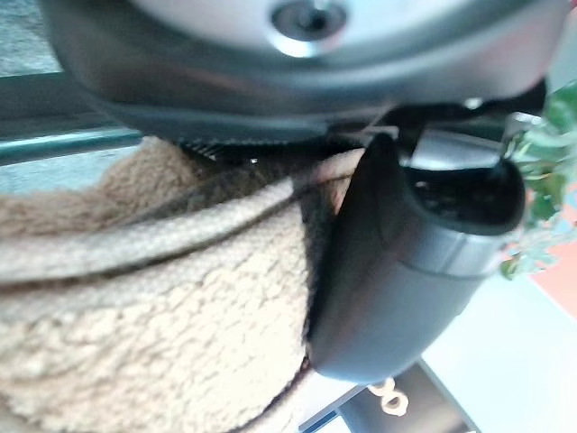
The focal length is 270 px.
(1) Depth reading at the point at column 186, row 37?
Solution: 4.1 centimeters
(2) Depth reading at the point at column 303, row 278?
Solution: 7.4 centimeters
(3) Depth reading at the point at column 472, row 153?
Solution: 5.3 centimeters
(4) Depth reading at the point at column 175, row 207?
Solution: 5.9 centimeters
